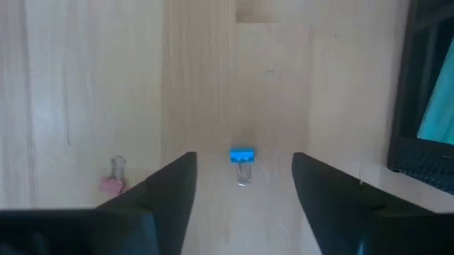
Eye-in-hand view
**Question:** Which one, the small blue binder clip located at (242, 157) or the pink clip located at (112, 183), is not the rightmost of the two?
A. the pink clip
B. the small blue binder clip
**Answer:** A.

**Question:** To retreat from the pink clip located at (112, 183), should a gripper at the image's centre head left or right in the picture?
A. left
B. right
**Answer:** B.

